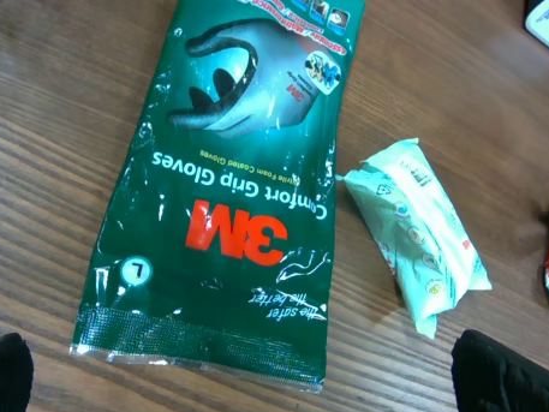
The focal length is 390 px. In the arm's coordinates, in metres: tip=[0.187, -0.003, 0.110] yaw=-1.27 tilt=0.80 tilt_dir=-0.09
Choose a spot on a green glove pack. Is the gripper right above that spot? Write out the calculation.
Green glove pack: pixel (206, 298)
Where the gripper would land: (163, 337)
Error right in the picture ≈ 0.021 m
Error up in the picture ≈ 0.020 m
Picture right, in the arm's axes = (cos(yaw), sin(yaw)) = (cos(-1.27), sin(-1.27)) = (0.296, -0.955)
Picture up, in the arm's axes = (-sin(yaw), cos(yaw)) = (0.955, 0.296)
Move = error right × picture right + error up × picture up = 0.021 × (0.296, -0.955) + 0.020 × (0.955, 0.296) = (0.025, -0.014) m
Goal = tip + move = (0.187, -0.003) + (0.025, -0.014) = (0.212, -0.017) m
Distance to move = √(0.025² + (-0.014)²) = 0.029 m
Lined up (within 0.02 m)? 0.029 ≥ 0.02, so no
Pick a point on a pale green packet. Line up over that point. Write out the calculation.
Pale green packet: pixel (395, 187)
Where the gripper would land: (163, 337)
Error right in the picture ≈ 0.139 m
Error up in the picture ≈ 0.093 m
Picture right, in the arm's axes = (cos(yaw), sin(yaw)) = (cos(-1.27), sin(-1.27)) = (0.296, -0.955)
Picture up, in the arm's axes = (-sin(yaw), cos(yaw)) = (0.955, 0.296)
Move = error right × picture right + error up × picture up = 0.139 × (0.296, -0.955) + 0.093 × (0.955, 0.296) = (0.130, -0.105) m
Goal = tip + move = (0.187, -0.003) + (0.130, -0.105) = (0.317, -0.108) m
Distance to move = √(0.130² + (-0.105)²) = 0.167 m
Already lined up (within 0.02 m)? 0.167 ≥ 0.02, so no
